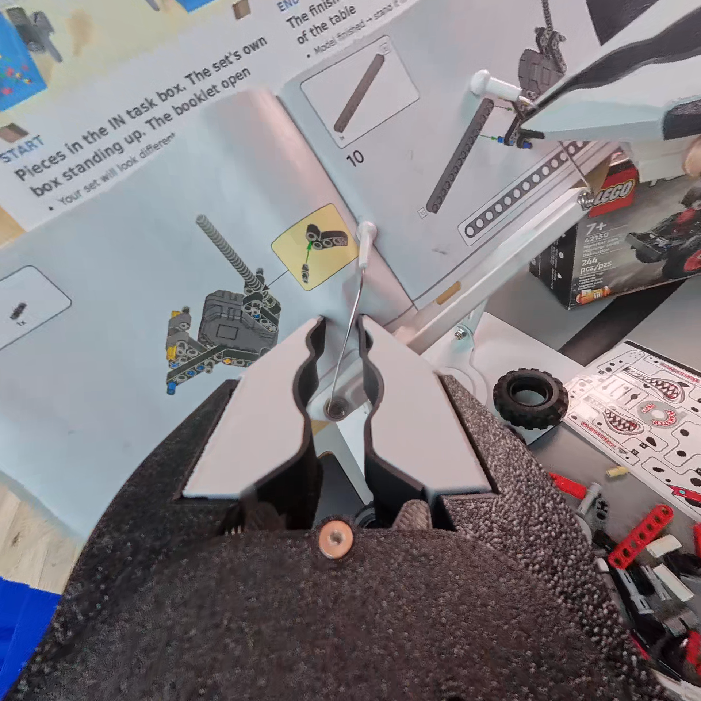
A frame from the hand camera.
* **farther of the white stand at column 493, row 265 and the sticker sheet at column 644, row 409:** the sticker sheet
* **measured depth of the instruction booklet at column 152, row 246:** 13 cm
* **front-most of pixel column 44, row 554, the red beam at column 641, row 535:** the red beam at column 641, row 535
* **closer: pixel column 643, row 222 or pixel column 517, row 173:** pixel column 517, row 173
* **proximity winner pixel column 368, row 395 vs pixel column 548, row 282:** pixel column 368, row 395
